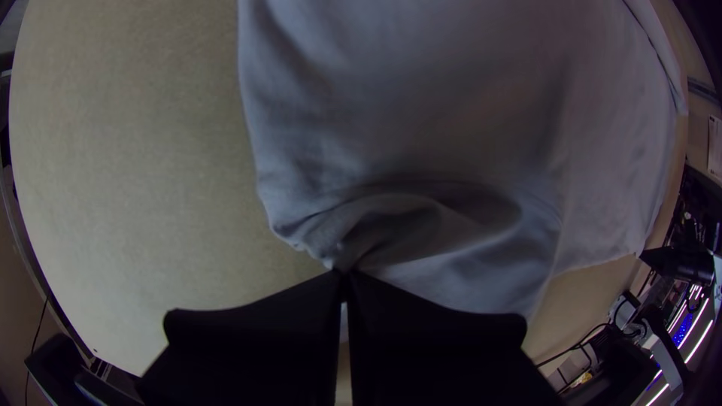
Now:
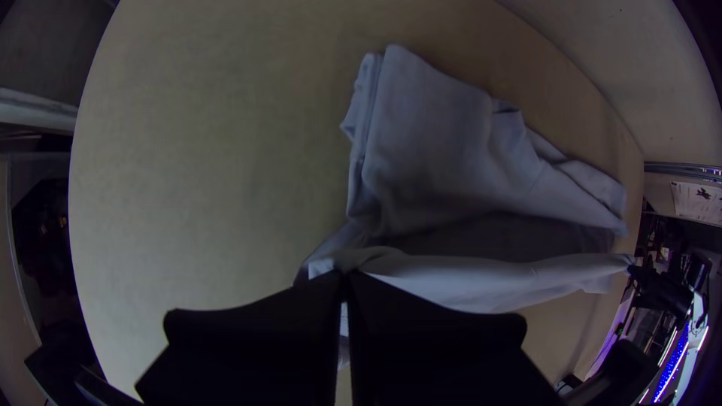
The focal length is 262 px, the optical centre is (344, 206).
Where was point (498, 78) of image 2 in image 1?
out of view
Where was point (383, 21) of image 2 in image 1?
out of view
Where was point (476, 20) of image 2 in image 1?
out of view
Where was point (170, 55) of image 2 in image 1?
out of view
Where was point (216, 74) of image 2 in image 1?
out of view
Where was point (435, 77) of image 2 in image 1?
out of view
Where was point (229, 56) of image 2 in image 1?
out of view
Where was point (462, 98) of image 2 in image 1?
out of view
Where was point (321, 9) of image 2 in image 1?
out of view
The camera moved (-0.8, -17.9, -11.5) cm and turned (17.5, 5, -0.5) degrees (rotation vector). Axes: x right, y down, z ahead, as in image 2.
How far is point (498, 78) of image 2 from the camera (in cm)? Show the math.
Match in image 1: out of view, so can't triangulate
Estimated depth ≈ 22.3 cm
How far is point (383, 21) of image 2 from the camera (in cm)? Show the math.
Match in image 1: out of view, so can't triangulate
Estimated depth ≈ 19.3 cm
